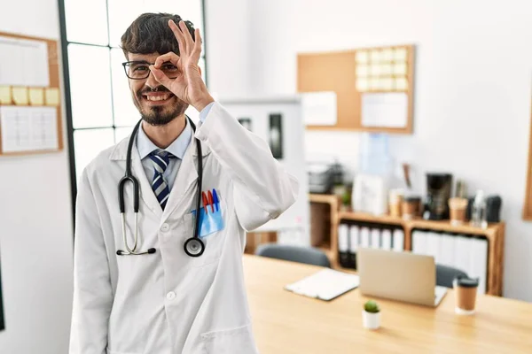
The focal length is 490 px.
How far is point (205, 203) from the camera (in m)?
1.364
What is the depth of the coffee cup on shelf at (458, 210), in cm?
351.0
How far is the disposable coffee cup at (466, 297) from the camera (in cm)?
202.1
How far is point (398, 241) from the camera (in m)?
3.721
